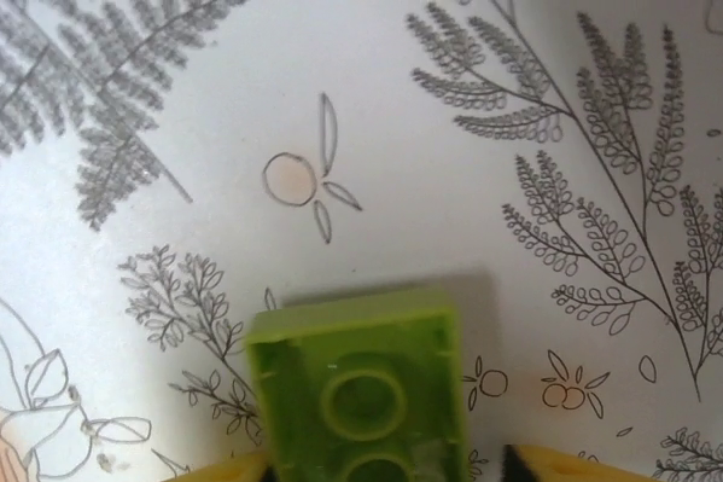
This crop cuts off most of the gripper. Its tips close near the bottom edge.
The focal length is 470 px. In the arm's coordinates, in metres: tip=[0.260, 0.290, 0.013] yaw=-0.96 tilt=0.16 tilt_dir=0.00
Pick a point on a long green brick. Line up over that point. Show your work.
Long green brick: at (362, 423)
Spot straight below the gripper: (395, 469)
Error right in the picture: about -0.006 m
Error up in the picture: about 0.018 m
Picture right, in the arm's axes = (cos(yaw), sin(yaw)) = (cos(-0.96), sin(-0.96)) = (0.574, -0.819)
Picture up, in the arm's axes = (-sin(yaw), cos(yaw)) = (0.819, 0.574)
Move = error right * picture right + error up * picture up = -0.006 * (0.574, -0.819) + 0.018 * (0.819, 0.574) = (0.011, 0.015) m
New position = tip + move = (0.260, 0.290) + (0.011, 0.015) = (0.271, 0.305) m
Length of the move = sqrt(0.011^2 + 0.015^2) = 0.019 m
Lined up to begin with (within 0.02 m)? 0.019 < 0.02, so yes
